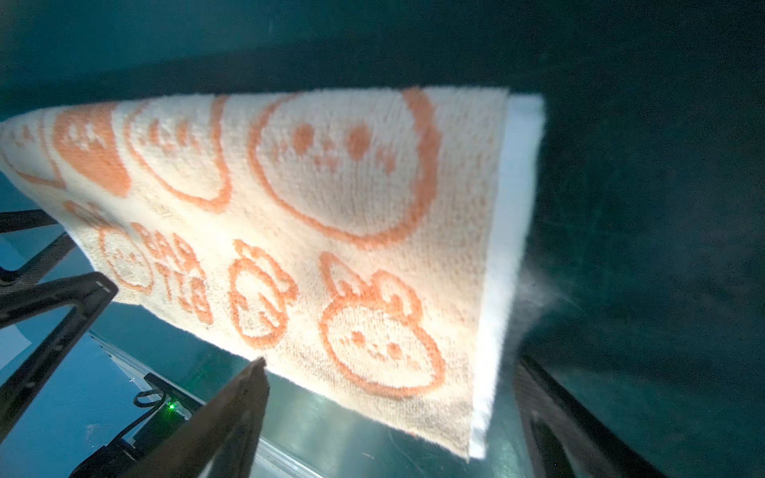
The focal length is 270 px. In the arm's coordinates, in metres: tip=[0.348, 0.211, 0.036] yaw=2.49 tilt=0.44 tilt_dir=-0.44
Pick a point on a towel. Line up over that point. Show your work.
Towel: pixel (314, 226)
Where the gripper would land: (387, 362)
Gap right in the picture ≈ -0.023 m
Gap up in the picture ≈ 0.050 m
Picture right, in the arm's axes = (cos(yaw), sin(yaw)) = (cos(2.49), sin(2.49)) = (-0.795, 0.606)
Picture up, in the arm's axes = (-sin(yaw), cos(yaw)) = (-0.606, -0.795)
Move = gap right * picture right + gap up * picture up = -0.023 * (-0.795, 0.606) + 0.050 * (-0.606, -0.795) = (-0.012, -0.054) m
New position = tip + move = (0.348, 0.211) + (-0.012, -0.054) = (0.336, 0.157) m
Length of the move = sqrt((-0.012)^2 + (-0.054)^2) = 0.055 m
Lined up before the move (within 0.02 m)? 0.055 >= 0.02, so no
